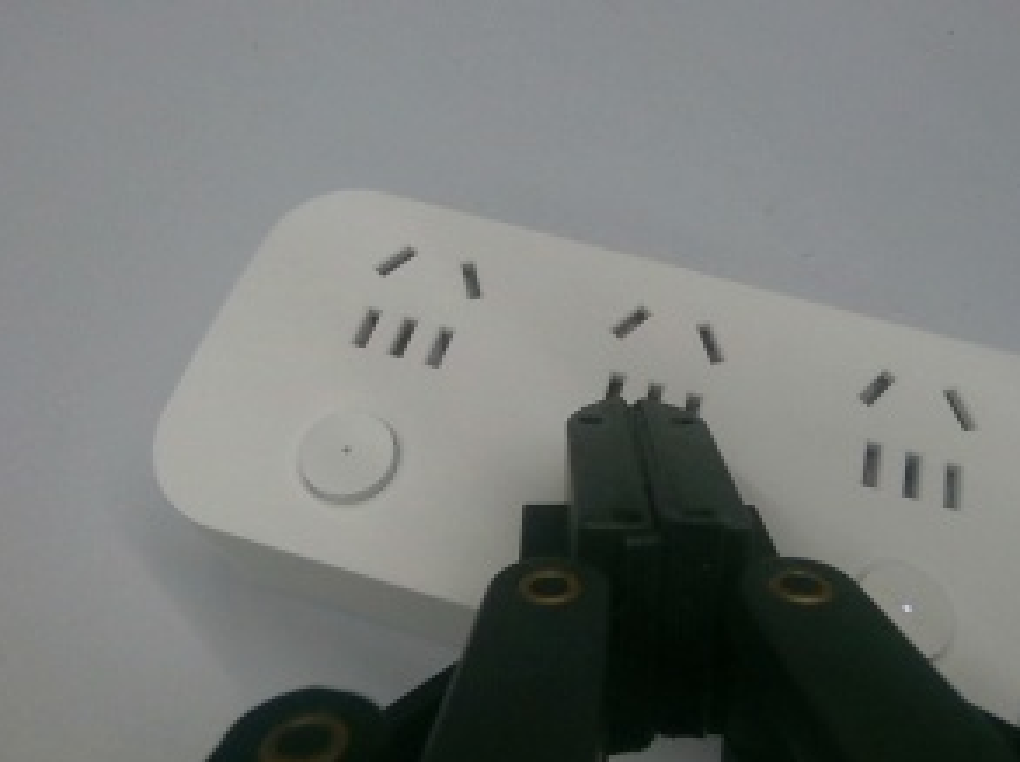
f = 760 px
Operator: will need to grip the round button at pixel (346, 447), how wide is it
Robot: Around 14 millimetres
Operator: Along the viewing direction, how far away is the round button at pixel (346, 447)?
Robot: Around 113 millimetres
